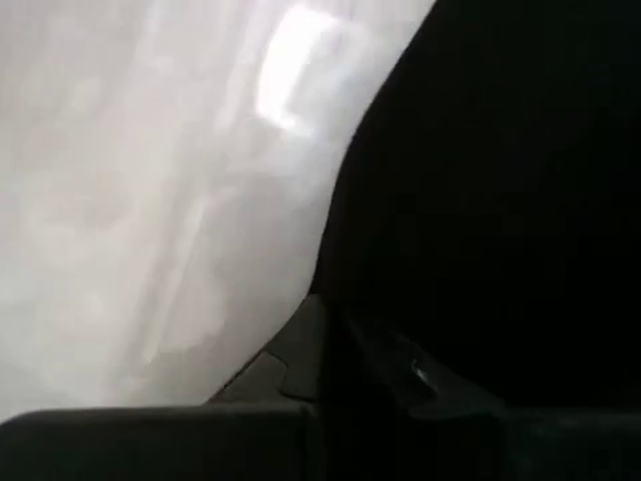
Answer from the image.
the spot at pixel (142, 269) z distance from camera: 5 inches
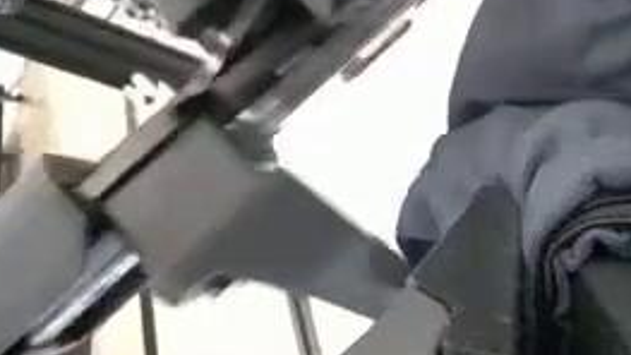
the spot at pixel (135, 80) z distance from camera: 23 inches
